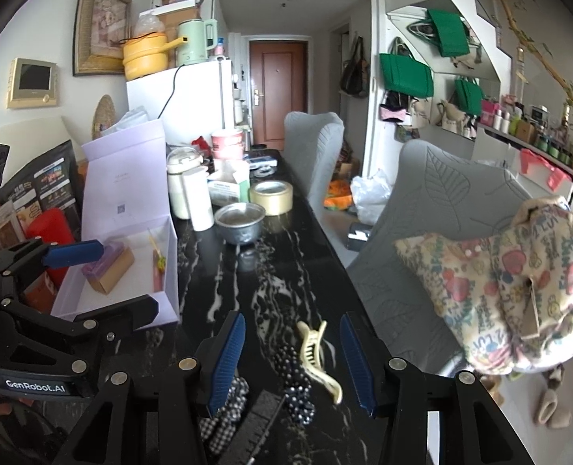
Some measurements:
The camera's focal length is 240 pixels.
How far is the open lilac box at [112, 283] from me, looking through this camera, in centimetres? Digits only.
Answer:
35.0
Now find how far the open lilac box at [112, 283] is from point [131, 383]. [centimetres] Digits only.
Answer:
39.2
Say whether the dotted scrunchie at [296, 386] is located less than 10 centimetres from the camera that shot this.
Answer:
No.
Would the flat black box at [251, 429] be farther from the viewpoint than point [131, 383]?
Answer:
Yes.
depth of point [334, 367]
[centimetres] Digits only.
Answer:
24.7
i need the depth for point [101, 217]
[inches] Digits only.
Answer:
16.2
